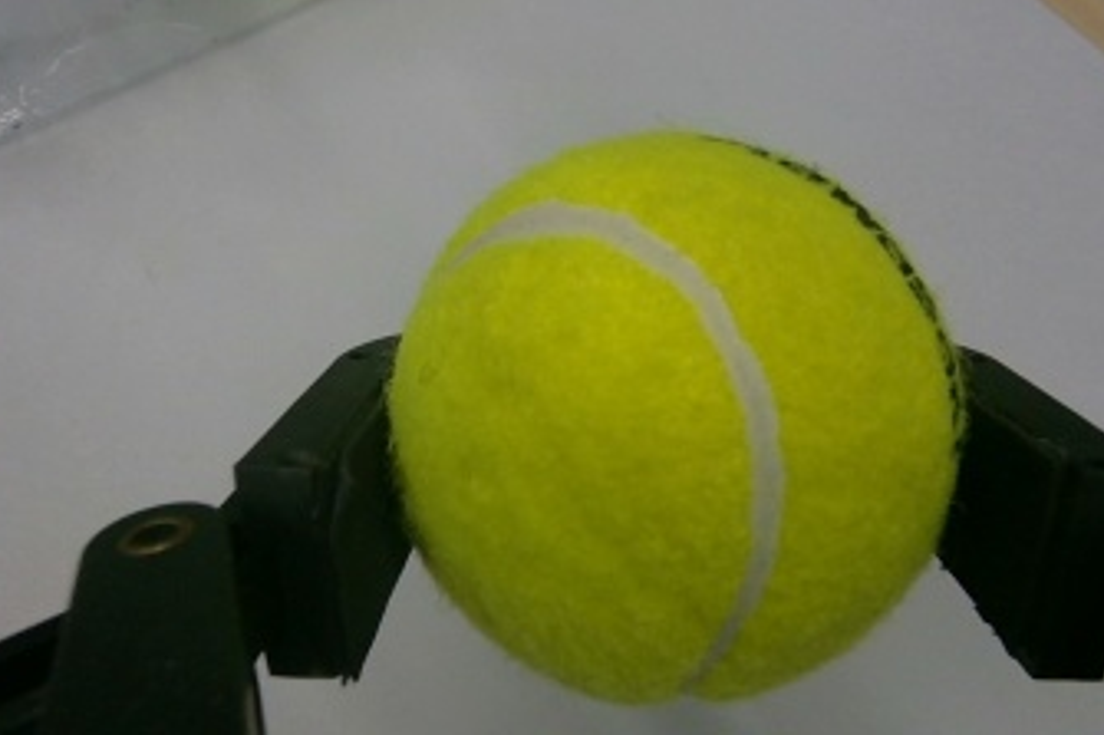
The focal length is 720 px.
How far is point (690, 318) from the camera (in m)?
0.062
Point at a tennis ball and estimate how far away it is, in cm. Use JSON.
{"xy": [673, 403], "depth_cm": 6.2}
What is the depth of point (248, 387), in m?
0.194
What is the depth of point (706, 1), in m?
0.250
